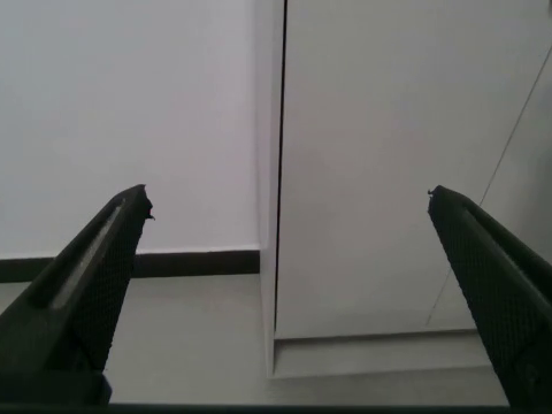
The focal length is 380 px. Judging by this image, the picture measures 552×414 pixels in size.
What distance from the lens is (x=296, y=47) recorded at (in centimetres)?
27.4

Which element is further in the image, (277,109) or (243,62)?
(243,62)

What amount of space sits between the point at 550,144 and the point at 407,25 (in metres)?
0.186

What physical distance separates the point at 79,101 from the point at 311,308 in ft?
1.327

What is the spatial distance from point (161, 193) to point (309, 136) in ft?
1.097

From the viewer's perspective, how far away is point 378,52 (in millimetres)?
286

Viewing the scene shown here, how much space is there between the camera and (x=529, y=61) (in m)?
0.306

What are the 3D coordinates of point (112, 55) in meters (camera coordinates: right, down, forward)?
(-0.207, -0.191, 0.465)

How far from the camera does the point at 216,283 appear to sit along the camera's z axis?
25.98 inches

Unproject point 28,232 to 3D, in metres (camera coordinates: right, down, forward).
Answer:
(-0.401, 0.042, 0.586)

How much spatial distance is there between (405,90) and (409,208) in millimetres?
123

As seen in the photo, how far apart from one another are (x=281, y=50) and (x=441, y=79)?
13.3cm

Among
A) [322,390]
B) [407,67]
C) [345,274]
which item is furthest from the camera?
[322,390]

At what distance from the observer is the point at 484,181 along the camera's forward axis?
1.202 feet

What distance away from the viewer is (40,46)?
0.450 metres

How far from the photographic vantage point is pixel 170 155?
54.4cm

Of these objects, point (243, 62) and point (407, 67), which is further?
point (243, 62)

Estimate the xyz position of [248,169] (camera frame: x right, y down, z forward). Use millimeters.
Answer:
(-42, -57, 570)

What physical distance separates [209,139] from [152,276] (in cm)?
27.6

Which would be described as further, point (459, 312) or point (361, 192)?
point (459, 312)

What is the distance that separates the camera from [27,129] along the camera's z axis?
0.500m

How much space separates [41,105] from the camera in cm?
48.6

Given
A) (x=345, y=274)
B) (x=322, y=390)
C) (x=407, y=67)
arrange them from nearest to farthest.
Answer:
(x=407, y=67) < (x=345, y=274) < (x=322, y=390)
